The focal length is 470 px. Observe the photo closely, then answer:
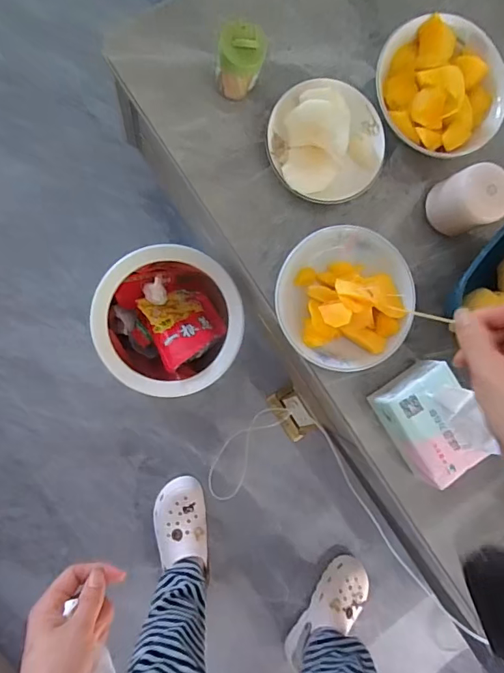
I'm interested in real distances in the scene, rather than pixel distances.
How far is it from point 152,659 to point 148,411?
0.458 m

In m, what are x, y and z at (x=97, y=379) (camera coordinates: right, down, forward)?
(-0.329, 0.091, 1.003)

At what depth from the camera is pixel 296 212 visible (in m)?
0.614

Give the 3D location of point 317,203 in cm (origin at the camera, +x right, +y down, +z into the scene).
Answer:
(8.6, -17.4, 61.7)

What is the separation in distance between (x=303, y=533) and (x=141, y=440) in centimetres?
43.4

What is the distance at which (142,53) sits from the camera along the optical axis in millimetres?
568

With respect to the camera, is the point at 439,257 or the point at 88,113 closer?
the point at 439,257

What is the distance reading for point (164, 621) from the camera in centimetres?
77.4

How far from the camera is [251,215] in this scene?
0.603 meters

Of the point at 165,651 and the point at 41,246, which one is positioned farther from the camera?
the point at 41,246

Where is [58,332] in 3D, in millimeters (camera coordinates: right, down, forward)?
(-413, -9, 1008)

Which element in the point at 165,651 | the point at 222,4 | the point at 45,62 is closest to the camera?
the point at 222,4

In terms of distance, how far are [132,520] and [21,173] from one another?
76.6 centimetres

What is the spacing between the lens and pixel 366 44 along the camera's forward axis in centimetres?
61.4

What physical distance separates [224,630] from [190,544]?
11.10 inches

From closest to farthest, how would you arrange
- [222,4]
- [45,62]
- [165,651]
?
[222,4] → [165,651] → [45,62]

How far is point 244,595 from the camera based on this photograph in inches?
42.70

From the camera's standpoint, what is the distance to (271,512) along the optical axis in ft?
3.559

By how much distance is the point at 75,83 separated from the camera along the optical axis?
97.0 cm

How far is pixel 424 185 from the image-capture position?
635 millimetres

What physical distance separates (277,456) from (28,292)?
648 millimetres

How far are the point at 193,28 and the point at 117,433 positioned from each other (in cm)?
76.2

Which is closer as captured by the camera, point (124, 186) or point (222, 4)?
point (222, 4)
